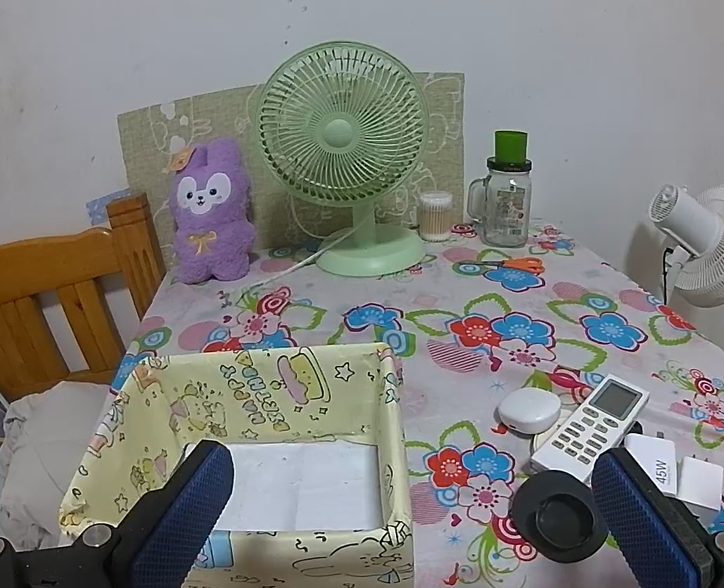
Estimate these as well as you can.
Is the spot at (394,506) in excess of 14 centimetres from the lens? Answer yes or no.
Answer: Yes
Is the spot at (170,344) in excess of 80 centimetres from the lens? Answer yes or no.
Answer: No
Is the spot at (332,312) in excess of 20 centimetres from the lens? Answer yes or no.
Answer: Yes
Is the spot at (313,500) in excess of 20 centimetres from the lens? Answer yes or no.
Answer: Yes
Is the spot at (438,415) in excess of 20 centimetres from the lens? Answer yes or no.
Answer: Yes
